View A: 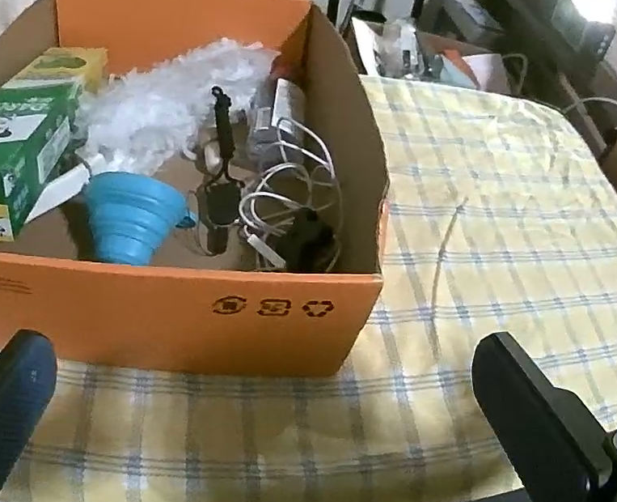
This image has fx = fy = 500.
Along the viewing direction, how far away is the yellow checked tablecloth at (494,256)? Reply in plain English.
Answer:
That's 14.1 in.
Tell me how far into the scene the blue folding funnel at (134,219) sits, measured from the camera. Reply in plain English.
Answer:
I'd say 10.4 in.
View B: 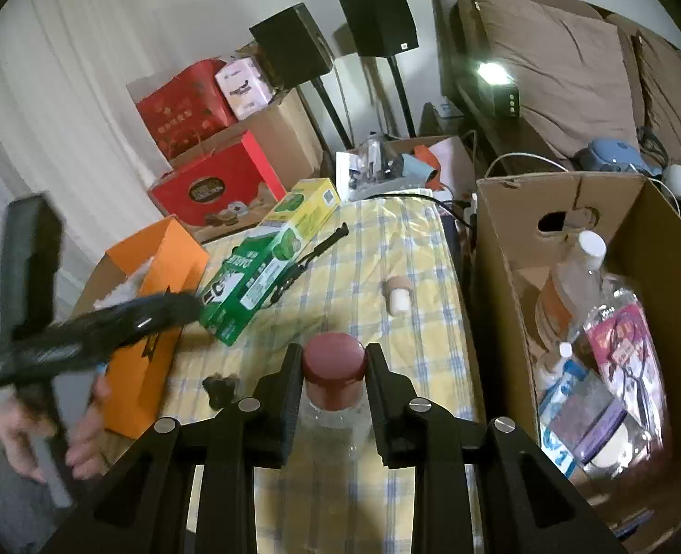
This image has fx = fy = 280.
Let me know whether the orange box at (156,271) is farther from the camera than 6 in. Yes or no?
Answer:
yes
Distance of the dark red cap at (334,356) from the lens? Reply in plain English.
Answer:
The camera is 4.3 in from the dark red cap at (334,356).
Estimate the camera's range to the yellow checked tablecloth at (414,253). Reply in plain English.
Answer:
Depth: 11.3 in.
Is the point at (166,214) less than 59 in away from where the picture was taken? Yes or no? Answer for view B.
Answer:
yes
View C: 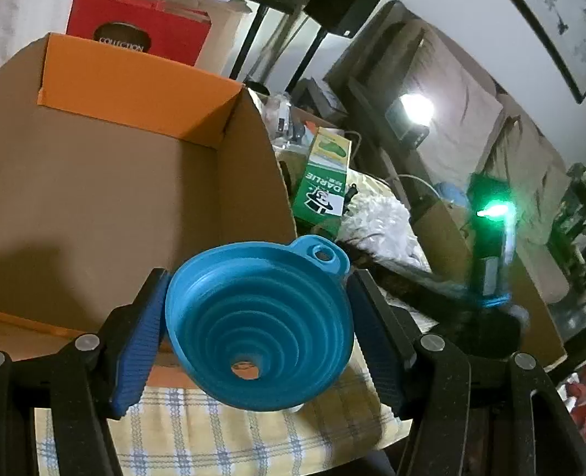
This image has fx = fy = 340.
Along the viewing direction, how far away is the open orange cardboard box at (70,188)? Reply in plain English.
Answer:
9.8 in or so.
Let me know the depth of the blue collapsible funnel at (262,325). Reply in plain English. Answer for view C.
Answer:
4.7 in.
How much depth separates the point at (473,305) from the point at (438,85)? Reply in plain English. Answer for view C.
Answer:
Roughly 31.7 in farther from the camera.
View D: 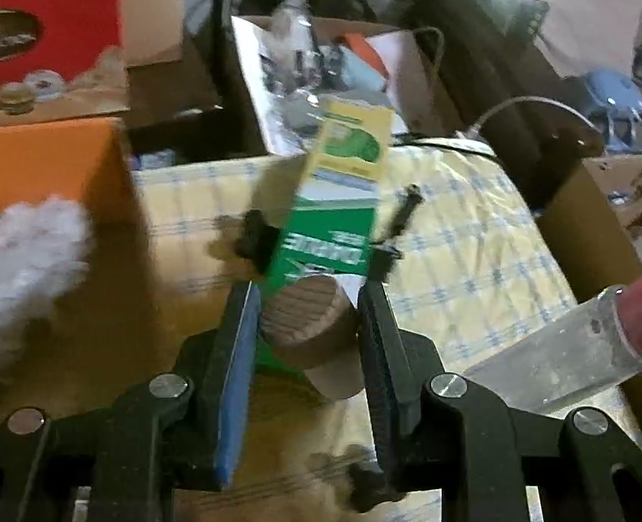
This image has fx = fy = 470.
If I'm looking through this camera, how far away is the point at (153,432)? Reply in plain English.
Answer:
It's about 2.8 in away.
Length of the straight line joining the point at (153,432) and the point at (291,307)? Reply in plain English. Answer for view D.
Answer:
Looks like 2.2 in.
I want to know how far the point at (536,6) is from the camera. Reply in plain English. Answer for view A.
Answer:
That's 35.2 in.
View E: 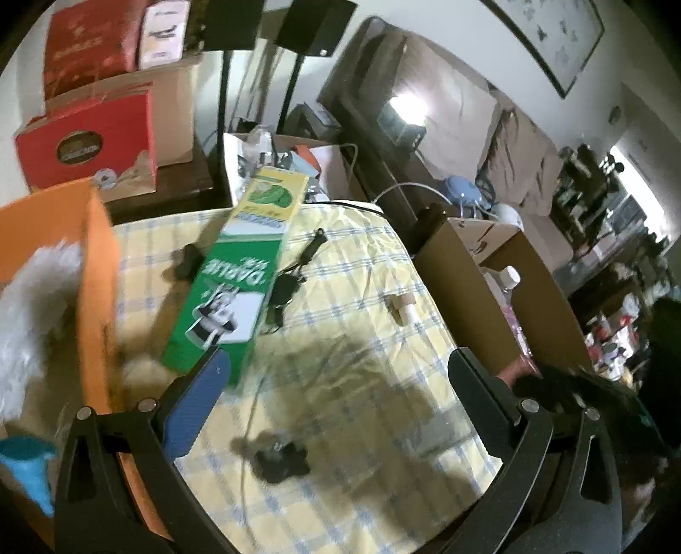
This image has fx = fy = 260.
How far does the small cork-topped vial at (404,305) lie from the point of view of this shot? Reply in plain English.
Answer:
Approximately 10.5 in.
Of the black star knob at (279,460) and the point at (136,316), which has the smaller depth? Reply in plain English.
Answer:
Closer: the black star knob at (279,460)
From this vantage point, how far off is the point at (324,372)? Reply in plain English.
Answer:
8.2 in.
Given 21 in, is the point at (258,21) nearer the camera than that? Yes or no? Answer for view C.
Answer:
no
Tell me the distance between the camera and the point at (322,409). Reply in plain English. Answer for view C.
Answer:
I'd say 10.2 in.
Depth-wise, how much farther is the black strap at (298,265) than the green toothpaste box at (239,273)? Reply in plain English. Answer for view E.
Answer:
About 2.9 in further away.
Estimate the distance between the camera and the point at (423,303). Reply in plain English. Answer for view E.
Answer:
The depth is 11.6 in.
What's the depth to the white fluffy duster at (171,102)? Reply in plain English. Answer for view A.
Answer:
It's about 12.5 in away.
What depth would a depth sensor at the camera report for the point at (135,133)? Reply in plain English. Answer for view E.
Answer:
The point at (135,133) sits about 12.7 in away.
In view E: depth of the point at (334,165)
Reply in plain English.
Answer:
Maybe 24.7 in.
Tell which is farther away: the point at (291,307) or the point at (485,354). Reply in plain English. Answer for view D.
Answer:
The more distant is the point at (485,354).
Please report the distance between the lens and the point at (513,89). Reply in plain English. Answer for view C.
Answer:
Depth: 53.0 in.
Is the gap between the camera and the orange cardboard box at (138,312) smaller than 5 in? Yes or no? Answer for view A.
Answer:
no
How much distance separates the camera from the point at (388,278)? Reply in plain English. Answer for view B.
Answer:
The depth is 10.9 in.
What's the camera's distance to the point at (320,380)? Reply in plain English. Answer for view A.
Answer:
Somewhere near 10.5 in.
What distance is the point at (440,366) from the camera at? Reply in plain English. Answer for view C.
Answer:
About 2.9 in.
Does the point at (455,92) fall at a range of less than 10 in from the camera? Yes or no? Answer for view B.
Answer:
no
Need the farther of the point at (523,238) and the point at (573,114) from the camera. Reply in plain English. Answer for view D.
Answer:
I think the point at (573,114).
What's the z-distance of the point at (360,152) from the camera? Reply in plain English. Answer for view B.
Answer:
It's about 26.8 in away.
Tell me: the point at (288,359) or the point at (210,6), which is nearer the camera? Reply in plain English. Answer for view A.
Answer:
The point at (288,359) is closer to the camera.
